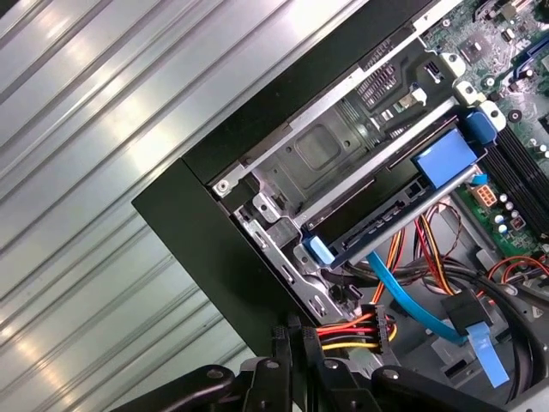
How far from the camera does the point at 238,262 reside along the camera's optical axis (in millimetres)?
173

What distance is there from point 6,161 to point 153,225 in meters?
0.298

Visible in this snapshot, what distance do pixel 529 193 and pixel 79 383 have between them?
0.504 metres

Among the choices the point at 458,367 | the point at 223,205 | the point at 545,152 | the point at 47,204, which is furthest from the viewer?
the point at 47,204

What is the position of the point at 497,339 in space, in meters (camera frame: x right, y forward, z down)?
(0.186, 0.281, 0.108)

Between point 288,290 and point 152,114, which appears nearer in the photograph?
point 288,290

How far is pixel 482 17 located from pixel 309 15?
0.157m

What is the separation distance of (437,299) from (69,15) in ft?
1.542

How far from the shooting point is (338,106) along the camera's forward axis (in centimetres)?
32.8

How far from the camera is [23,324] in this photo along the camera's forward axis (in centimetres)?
37.3

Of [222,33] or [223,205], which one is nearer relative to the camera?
[223,205]

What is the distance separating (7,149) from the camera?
0.357m

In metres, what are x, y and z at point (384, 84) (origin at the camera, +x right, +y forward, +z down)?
(0.081, 0.248, -0.093)

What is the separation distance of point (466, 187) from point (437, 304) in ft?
0.393

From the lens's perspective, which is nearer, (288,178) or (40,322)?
(288,178)

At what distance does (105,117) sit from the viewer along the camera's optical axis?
349mm

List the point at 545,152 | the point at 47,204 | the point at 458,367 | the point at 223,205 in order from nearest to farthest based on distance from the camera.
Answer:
the point at 223,205 < the point at 545,152 < the point at 458,367 < the point at 47,204

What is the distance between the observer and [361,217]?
0.188 m

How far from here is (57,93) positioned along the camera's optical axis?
0.349 meters

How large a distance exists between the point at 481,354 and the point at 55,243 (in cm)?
39.5

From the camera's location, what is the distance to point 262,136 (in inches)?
6.57

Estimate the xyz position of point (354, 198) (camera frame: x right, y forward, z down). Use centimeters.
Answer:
(4.4, 18.7, -0.7)

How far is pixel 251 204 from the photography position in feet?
0.603
